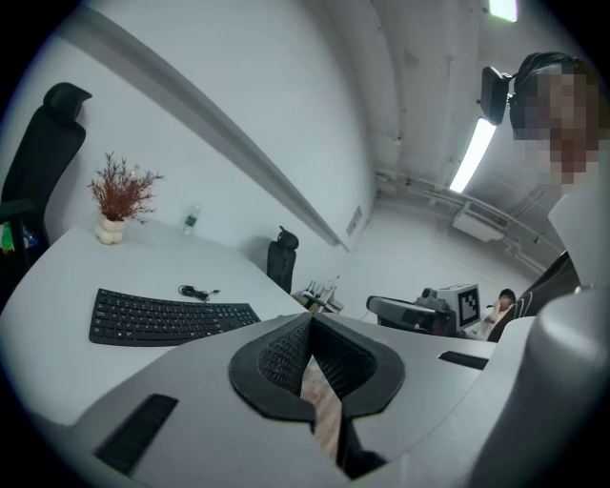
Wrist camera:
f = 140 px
### Has the bottle located at <191, 219> got more than 2 metres of space between it and the camera? Answer yes or no.
No

### Pixel <426, 254> — depth? Use metres. Just the number.
2.44

### Say the depth of pixel <370, 263>. Use metres. Just the number.
2.94

### How far into the scene is pixel <214, 325>, counting from the camera? Use metres. Just the number.
0.30

### Quick one: depth of pixel <275, 341>? Use metres. Just the number.
0.07

### Judge whether pixel <400, 212> lies more than 4.2 metres away from the camera. Answer yes or no.
No

### What's the camera depth reading for pixel <292, 215>? Use metres. Just the number.
1.56

